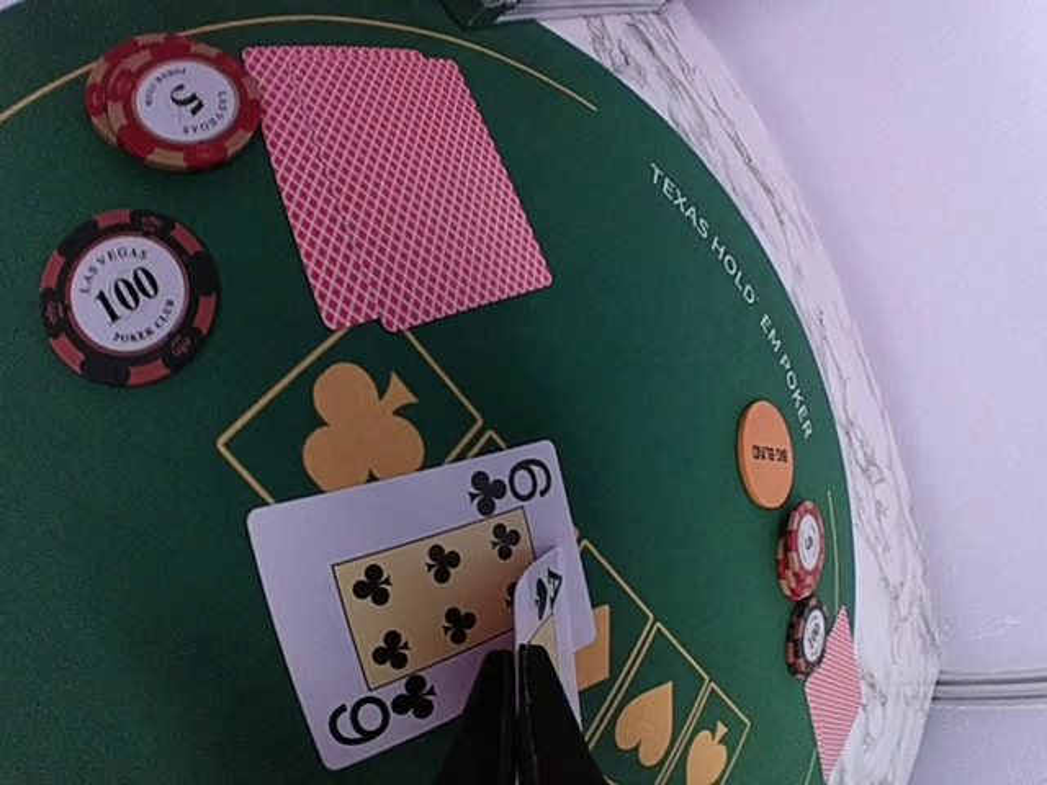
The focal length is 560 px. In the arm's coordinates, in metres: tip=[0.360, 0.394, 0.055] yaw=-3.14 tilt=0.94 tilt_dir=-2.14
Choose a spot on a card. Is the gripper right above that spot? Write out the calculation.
Card: at (386, 576)
Where the gripper would land: (417, 645)
Gap right in the picture ≈ -0.008 m
Gap up in the picture ≈ 0.017 m
Picture right, in the arm's axes = (cos(yaw), sin(yaw)) = (cos(-3.14), sin(-3.14)) = (-1.000, -0.002)
Picture up, in the arm's axes = (-sin(yaw), cos(yaw)) = (0.002, -1.000)
Move = gap right × picture right + gap up × picture up = -0.008 × (-1.000, -0.002) + 0.017 × (0.002, -1.000) = (0.008, -0.017) m
Target = tip + move = (0.360, 0.394) + (0.008, -0.017) = (0.368, 0.377) m
Length of the move = √(0.008² + (-0.017)²) = 0.019 m
Lined up (within 0.02 m)? 0.019 < 0.02, so yes
